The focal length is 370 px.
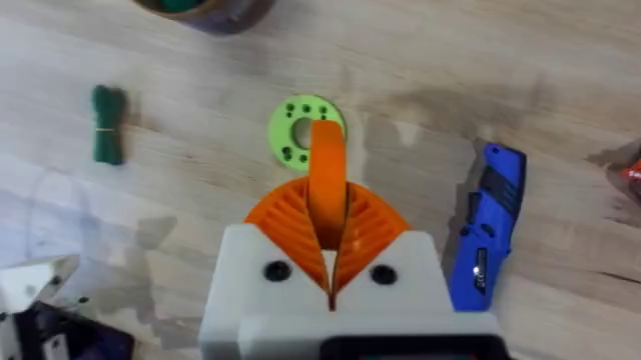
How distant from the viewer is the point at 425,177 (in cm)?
42.6

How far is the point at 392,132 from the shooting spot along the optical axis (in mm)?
425

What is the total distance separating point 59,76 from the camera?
47.8cm

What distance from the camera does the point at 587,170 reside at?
1.309ft

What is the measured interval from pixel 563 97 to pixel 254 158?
13.95 inches

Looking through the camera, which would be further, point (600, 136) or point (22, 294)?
point (600, 136)

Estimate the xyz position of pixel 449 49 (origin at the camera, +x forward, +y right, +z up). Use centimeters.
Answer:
(40.3, 13.7, 13.9)

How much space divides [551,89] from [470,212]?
159 mm

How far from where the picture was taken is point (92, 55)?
467 millimetres

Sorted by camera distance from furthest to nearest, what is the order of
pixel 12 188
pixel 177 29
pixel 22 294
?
1. pixel 12 188
2. pixel 177 29
3. pixel 22 294

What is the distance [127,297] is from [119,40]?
0.344 m

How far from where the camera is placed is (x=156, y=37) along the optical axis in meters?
0.451

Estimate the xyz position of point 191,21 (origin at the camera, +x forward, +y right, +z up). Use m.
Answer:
(0.364, -0.133, 0.153)

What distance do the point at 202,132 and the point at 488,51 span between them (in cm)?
34.6

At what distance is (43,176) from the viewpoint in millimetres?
503

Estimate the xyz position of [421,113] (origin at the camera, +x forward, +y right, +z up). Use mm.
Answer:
(417, 109, 70)

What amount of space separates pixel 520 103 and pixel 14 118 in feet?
2.111

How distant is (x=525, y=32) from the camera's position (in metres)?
0.390

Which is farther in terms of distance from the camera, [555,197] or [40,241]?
[40,241]

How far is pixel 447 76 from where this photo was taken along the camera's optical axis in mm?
408

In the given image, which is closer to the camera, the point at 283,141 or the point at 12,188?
the point at 283,141

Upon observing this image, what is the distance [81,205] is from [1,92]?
7.32 inches

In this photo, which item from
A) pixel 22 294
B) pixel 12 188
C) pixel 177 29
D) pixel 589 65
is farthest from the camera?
pixel 12 188
